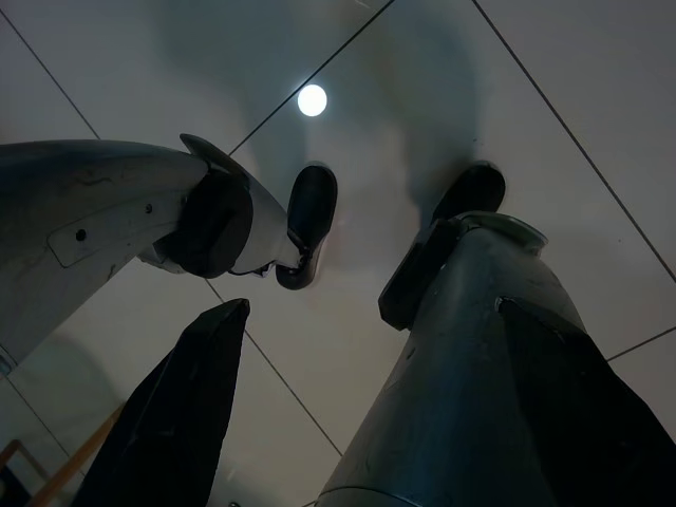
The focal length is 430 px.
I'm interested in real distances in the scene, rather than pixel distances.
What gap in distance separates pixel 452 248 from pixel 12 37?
0.861m

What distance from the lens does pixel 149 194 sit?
0.731 ft

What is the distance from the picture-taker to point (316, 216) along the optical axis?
628mm

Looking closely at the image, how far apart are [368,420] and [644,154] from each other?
0.580 meters

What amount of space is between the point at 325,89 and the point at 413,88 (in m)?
0.126

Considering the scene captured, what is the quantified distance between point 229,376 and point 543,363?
0.070 meters

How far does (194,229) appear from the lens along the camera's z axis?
27.6 cm

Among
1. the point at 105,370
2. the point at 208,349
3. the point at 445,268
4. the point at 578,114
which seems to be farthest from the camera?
the point at 105,370

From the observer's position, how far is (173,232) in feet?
0.889

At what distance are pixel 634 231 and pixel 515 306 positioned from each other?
1.886ft

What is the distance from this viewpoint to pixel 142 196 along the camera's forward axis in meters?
0.223

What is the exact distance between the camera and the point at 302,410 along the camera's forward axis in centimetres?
76.9

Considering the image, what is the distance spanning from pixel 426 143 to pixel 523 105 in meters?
0.134

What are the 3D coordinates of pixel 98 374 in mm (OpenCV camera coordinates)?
(-491, 258, 870)

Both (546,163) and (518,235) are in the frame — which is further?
(546,163)

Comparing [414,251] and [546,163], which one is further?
[546,163]

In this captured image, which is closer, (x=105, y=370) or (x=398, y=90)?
(x=398, y=90)

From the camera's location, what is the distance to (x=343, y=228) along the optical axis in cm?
65.8

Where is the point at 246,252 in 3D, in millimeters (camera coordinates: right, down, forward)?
(-74, 2, 351)

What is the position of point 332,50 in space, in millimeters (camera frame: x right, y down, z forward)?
(-5, -284, 596)

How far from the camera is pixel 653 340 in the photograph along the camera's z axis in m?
0.587

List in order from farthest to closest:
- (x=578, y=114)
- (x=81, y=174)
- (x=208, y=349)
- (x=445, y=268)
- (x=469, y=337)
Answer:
(x=578, y=114)
(x=445, y=268)
(x=81, y=174)
(x=469, y=337)
(x=208, y=349)

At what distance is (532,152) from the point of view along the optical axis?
0.563 meters
